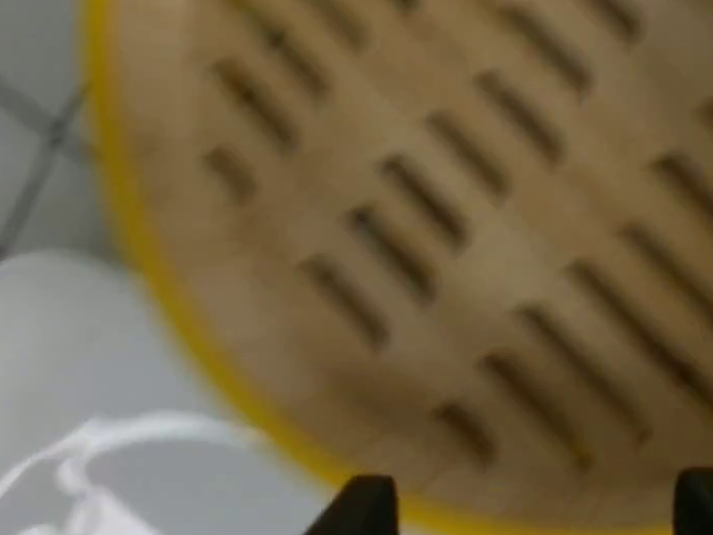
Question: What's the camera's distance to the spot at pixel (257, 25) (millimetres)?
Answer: The spot at pixel (257, 25) sits about 255mm away.

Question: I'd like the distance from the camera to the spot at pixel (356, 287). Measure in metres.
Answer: Roughly 0.243m.

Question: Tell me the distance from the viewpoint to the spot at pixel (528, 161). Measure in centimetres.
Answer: About 22.3cm from the camera.

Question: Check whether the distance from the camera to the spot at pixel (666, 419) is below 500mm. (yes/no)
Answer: Yes

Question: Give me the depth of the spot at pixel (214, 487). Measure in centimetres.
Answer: The spot at pixel (214, 487) sits about 28.4cm away.

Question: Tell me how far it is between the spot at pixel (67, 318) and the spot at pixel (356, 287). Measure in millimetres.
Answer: ~107mm

